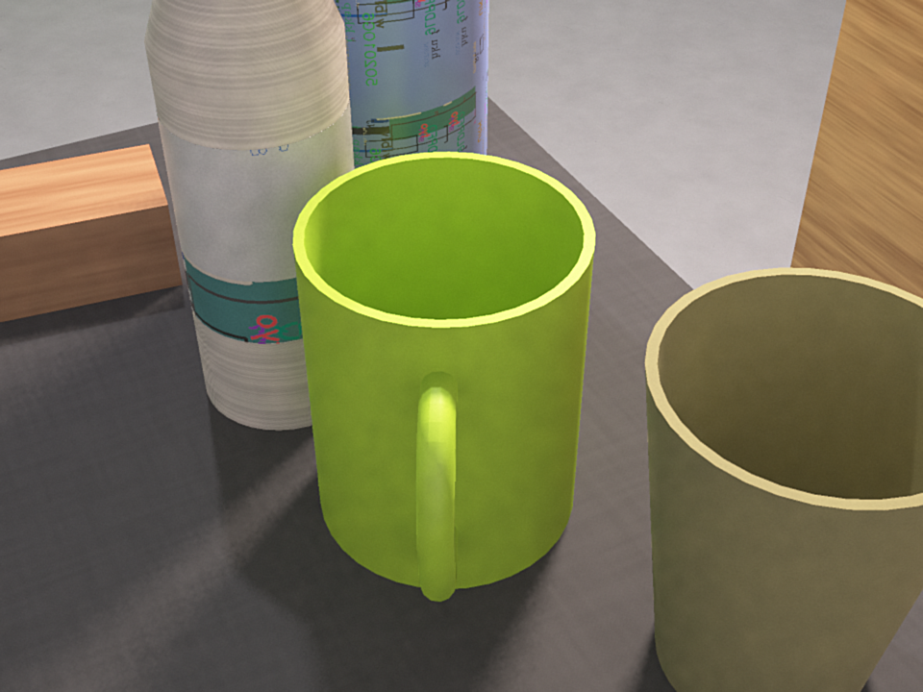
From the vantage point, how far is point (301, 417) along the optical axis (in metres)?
0.443

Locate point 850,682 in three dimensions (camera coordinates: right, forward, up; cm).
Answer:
(10.4, 33.6, -9.0)

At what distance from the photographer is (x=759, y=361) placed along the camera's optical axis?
350 millimetres

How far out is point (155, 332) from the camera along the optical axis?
487 millimetres

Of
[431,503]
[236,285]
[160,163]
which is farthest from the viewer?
[160,163]

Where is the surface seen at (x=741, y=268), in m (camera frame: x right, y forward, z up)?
(0.364, 1.631, 0.101)

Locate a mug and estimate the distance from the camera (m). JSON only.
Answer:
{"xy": [486, 367], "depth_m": 0.334}

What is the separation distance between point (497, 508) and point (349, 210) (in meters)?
0.101

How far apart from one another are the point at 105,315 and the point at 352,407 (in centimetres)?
18.2

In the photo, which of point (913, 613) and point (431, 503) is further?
point (913, 613)

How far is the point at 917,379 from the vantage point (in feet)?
1.090

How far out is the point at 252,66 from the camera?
355mm

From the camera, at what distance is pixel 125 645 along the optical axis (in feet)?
1.231

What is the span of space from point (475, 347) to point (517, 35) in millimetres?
1886

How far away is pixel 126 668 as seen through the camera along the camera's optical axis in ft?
1.210

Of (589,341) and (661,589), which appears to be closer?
(661,589)

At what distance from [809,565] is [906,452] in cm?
7.0

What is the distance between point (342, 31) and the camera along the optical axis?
0.377 meters
